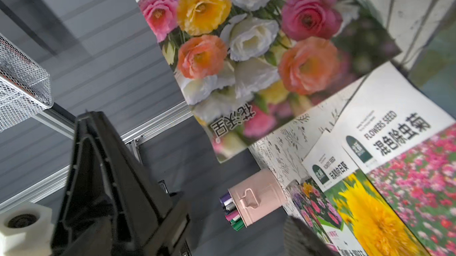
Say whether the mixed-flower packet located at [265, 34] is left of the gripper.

No

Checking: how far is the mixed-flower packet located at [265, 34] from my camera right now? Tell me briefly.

0.145 metres from the camera.

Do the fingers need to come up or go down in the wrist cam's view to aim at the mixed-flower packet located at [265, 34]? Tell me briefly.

That's a move up.

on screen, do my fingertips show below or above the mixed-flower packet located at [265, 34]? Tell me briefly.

The fingertips appear below the mixed-flower packet located at [265, 34] in the 2D image.

